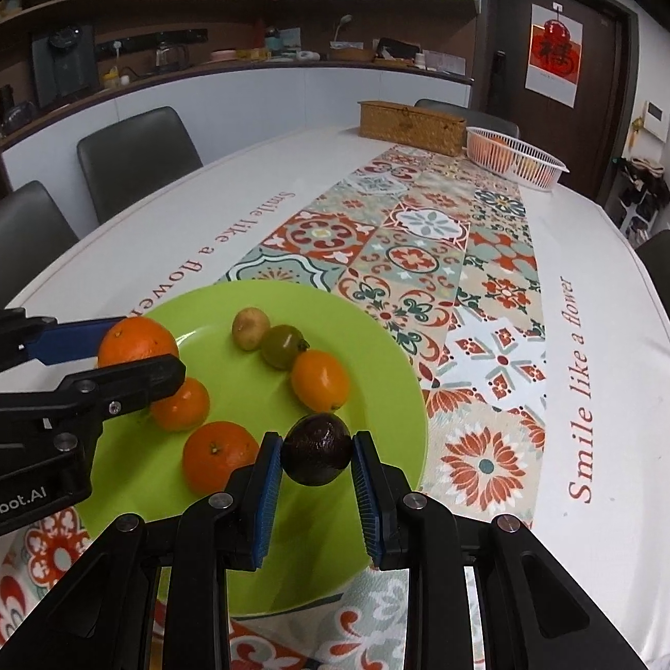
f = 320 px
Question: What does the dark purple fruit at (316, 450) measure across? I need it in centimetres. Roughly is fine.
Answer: 3 centimetres

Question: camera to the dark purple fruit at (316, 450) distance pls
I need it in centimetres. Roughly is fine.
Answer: 11 centimetres

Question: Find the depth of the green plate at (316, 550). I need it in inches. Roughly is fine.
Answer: 5 inches

